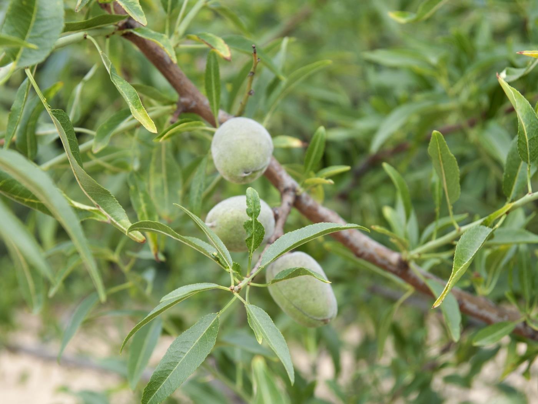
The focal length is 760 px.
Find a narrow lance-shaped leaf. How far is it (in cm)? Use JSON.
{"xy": [87, 180], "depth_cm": 29.0}
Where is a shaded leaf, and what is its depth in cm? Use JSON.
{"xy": [302, 238], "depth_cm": 28.7}
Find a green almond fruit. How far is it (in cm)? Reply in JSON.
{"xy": [302, 291], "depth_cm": 32.7}
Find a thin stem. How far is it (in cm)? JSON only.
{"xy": [249, 82], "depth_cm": 34.5}
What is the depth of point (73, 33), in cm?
32.8
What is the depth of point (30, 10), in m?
0.270
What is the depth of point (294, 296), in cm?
32.6
